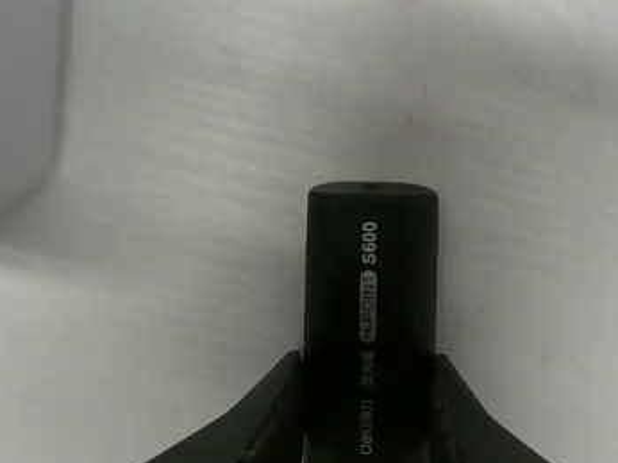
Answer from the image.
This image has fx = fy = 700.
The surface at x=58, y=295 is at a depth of 6.0in.
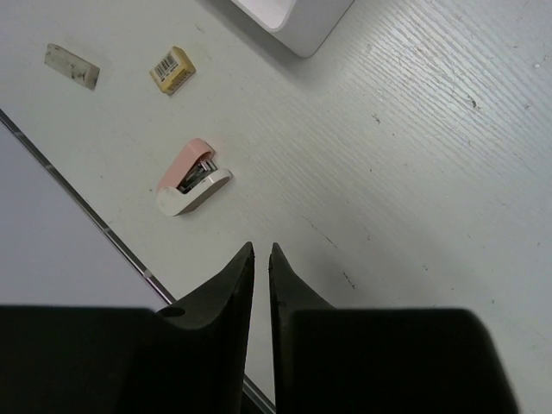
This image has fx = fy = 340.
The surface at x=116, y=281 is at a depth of 14.0in.
